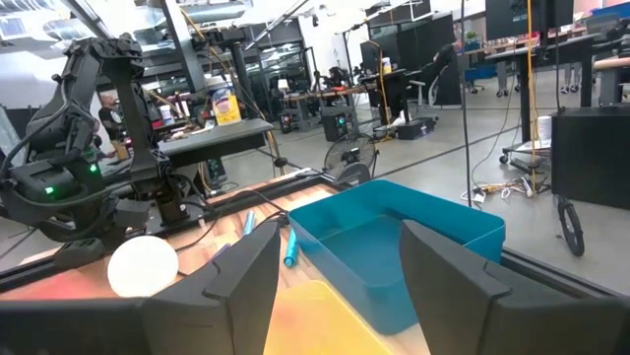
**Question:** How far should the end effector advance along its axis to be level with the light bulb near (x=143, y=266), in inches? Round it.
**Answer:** 6 inches.

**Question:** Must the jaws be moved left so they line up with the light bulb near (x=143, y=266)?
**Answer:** Yes.

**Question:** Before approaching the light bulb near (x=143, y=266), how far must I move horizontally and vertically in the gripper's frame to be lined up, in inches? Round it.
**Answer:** 6 inches left; 5 inches down.

